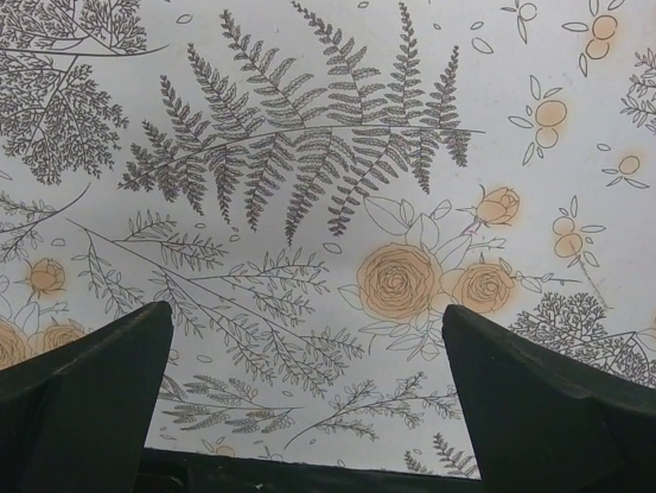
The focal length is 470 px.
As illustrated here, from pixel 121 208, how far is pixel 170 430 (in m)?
0.126

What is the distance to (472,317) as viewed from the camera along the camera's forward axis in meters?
0.129

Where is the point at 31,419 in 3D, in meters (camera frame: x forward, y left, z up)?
(0.074, 0.049, -0.029)

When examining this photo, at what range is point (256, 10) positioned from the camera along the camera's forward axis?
0.190 m

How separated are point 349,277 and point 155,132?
11.0 centimetres

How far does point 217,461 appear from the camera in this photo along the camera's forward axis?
0.261 meters

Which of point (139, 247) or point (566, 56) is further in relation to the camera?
point (139, 247)

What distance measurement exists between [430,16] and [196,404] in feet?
0.716

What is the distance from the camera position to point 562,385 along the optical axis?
8.3cm

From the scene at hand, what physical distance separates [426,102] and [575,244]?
0.096 m

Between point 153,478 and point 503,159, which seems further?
point 153,478

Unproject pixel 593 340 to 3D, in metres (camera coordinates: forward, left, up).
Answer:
(0.233, -0.132, -0.047)

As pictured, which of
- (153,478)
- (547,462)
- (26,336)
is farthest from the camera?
(153,478)

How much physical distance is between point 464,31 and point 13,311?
0.252 meters

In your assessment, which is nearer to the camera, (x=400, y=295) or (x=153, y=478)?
(x=400, y=295)

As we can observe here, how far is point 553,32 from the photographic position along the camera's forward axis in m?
0.192

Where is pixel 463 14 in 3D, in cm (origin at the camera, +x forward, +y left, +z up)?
(19.0, -5.4, 9.3)

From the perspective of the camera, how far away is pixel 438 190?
21.1 cm

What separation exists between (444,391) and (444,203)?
100 millimetres

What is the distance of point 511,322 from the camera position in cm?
23.0

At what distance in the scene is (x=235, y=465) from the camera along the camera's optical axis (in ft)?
0.859

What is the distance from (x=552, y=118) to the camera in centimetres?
20.1

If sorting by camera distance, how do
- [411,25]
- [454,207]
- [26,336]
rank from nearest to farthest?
[411,25], [454,207], [26,336]
